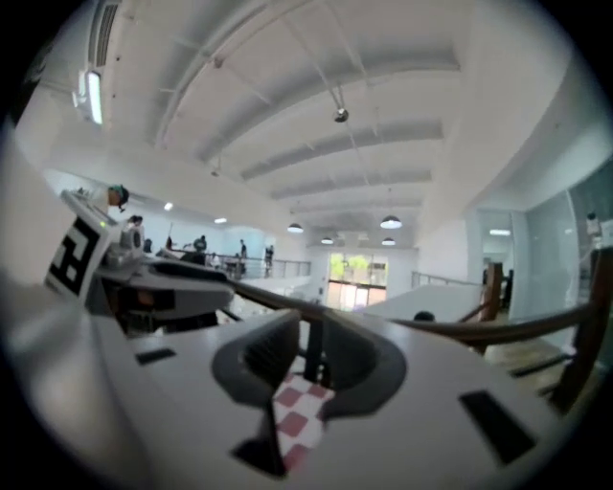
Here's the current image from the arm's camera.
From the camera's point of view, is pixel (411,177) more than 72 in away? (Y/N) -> Y.
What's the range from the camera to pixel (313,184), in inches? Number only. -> 183.7
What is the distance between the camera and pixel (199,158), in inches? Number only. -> 126.6
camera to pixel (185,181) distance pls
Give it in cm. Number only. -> 311.7
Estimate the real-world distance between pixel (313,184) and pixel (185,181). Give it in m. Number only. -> 3.911
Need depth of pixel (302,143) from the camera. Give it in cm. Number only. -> 298.5
